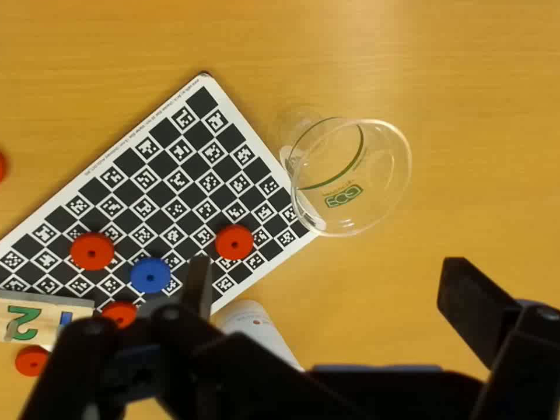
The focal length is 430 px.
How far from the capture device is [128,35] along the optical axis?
31.7cm

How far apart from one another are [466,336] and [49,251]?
350 millimetres

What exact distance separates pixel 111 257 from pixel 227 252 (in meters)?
0.107

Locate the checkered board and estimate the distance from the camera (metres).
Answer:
(174, 192), 0.380 metres

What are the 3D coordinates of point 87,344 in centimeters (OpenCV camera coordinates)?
(-4.5, 3.2, 9.7)

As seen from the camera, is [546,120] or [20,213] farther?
[546,120]

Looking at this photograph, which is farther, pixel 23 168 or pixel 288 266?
pixel 288 266

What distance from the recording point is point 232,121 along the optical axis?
14.40 inches

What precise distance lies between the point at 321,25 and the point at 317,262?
24.9 cm

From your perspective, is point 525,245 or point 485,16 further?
point 525,245

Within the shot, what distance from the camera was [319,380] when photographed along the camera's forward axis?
9.1 cm

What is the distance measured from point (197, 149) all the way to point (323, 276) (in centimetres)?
22.4

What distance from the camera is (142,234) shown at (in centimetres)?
38.9

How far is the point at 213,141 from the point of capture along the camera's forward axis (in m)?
0.369

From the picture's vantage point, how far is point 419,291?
1.871 feet

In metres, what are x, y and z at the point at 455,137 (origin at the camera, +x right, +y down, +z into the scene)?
(0.181, -0.076, 0.463)

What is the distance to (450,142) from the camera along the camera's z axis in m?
0.465

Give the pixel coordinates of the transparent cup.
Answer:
(352,174)

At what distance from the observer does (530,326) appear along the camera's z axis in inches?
4.50
